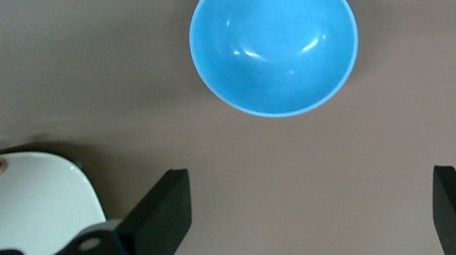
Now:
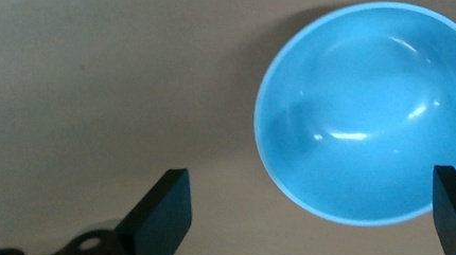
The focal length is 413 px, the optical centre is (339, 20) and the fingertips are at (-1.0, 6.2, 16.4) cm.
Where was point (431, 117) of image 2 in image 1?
[317, 50]
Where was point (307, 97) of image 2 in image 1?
[231, 28]
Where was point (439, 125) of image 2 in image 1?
[321, 56]
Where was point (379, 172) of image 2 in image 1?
[281, 85]
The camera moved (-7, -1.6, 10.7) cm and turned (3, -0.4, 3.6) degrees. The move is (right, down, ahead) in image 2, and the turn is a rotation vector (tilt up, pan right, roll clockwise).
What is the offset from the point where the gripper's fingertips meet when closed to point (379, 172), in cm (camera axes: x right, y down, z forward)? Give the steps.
Same point in image 1: (281, 85)
Lens distortion: small
Corrected for the turn = (281, 85) rotated by (-3, 0.4, -3.6) degrees = (288, 111)
Disparity in x = 288 - 379 = -91 px
Pixels from centre = 288 - 339 = -51 px
Depth = (focal length · move right - pixels from centre · move ahead) / disparity = (413 · (-7) - (-51) · 10.7) / (-91) = (-2891 - (-545.7)) / (-91) = -2345.3 / (-91) = 25.8 cm
Right of the camera = (x - centre x) · depth / focal length = (379 - 339) · 25.8 / 413 = 2.5 cm
Down from the camera = (y - centre y) · depth / focal length = (172 - 20) · 25.8 / 413 = 9.5 cm
Offset = (right, down, depth) - fingertips = (2.5, 9.5, 25.8) - (-1.0, 6.2, 16.4) = (3.5, 3.3, 9.4) cm
Between the fingers? no
